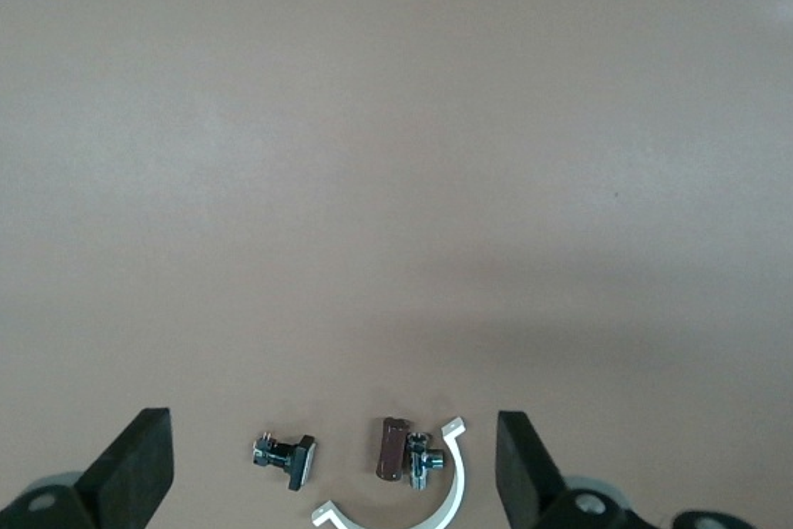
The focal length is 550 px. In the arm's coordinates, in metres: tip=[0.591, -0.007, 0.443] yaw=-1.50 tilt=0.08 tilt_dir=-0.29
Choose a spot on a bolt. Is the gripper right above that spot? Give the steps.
Bolt: pixel (708, 526)
Going straight down, the gripper lands at: (350, 282)
Gap right in the image ≈ 0.069 m
Gap up in the image ≈ 0.010 m, ignoring height (the point only appears below the landing spot because of the viewpoint)
Image right, in the arm's axes = (cos(yaw), sin(yaw)) = (cos(-1.50), sin(-1.50)) = (0.071, -0.997)
Image up, in the arm's axes = (-sin(yaw), cos(yaw)) = (0.997, 0.071)
Move = gap right × image right + gap up × image up = 0.069 × (0.071, -0.997) + 0.010 × (0.997, 0.071) = (0.015, -0.068) m
Target = tip + move = (0.591, -0.007) + (0.015, -0.068) = (0.606, -0.075) m
Length of the move = √(0.015² + (-0.068)²) = 0.070 m
Lined up (within 0.02 m)? 0.070 ≥ 0.02, so no
